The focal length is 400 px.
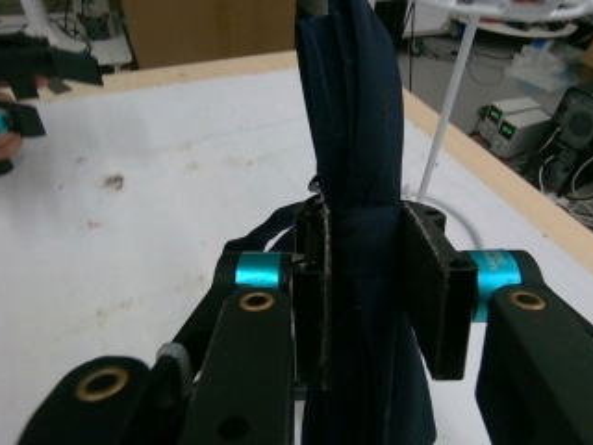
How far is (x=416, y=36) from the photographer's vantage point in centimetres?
236.1

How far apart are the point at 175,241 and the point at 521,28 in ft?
9.449

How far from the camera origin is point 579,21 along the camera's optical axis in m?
2.588

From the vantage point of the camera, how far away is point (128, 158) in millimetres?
411

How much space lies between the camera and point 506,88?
216.3cm

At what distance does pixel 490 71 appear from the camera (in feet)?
7.584

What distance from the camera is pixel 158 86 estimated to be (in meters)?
0.552

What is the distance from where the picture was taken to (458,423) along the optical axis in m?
0.236

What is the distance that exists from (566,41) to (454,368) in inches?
132.89

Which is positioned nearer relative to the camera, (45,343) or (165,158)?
(45,343)

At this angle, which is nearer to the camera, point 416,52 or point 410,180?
point 410,180

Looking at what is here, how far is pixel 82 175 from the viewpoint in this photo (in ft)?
1.284

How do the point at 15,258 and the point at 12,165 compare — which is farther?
the point at 12,165

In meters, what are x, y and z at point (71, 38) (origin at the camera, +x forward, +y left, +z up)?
(1.970, 1.061, 0.873)

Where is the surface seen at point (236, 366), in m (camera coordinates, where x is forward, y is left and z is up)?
(0.054, 0.008, -0.019)

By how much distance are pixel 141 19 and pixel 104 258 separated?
1.734 metres

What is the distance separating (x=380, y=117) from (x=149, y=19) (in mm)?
1952
